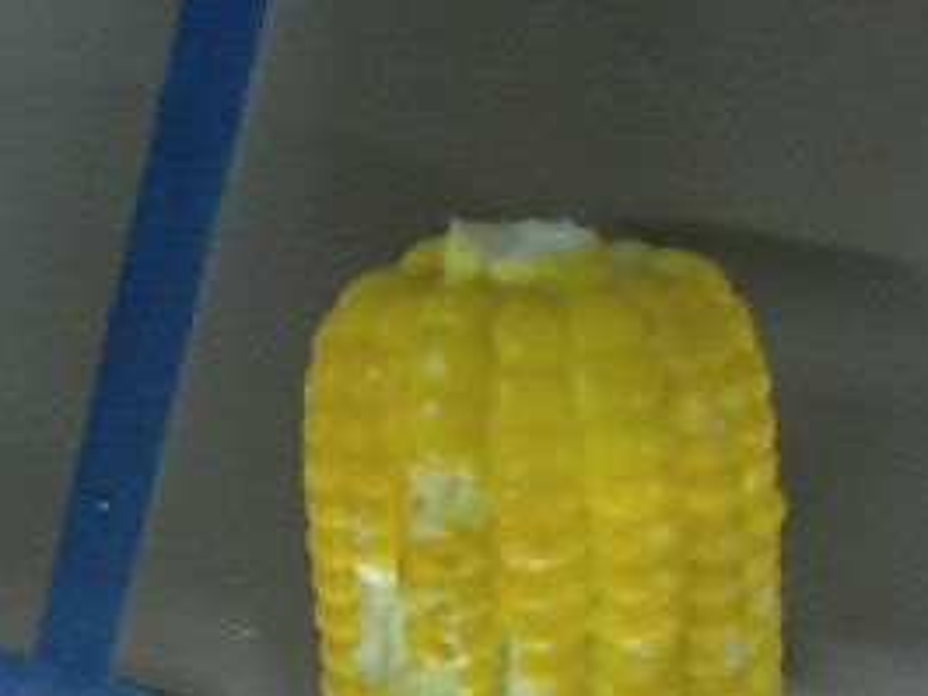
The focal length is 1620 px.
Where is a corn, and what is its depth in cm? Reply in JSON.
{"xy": [541, 438], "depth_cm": 15.1}
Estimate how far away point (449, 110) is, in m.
0.193
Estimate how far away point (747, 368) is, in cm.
16.1
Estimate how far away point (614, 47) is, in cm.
19.0
